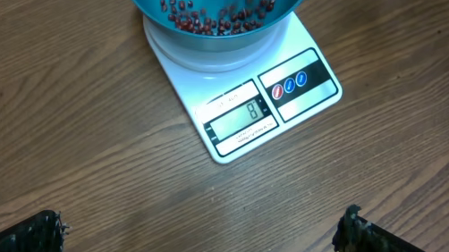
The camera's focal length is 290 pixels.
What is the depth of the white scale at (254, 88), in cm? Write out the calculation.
Actual size ≈ 15.1 cm
Opposite edges: (178, 94), (302, 25)
Size in pixels = √((302 − 178)² + (94 − 25)²) = 142 px
Depth = focal length × actual size / size in pixels = 290 × 15.1 / 142 = 30.8 cm
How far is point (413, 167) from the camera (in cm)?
29.6
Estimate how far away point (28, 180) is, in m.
0.300
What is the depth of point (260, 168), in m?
0.299
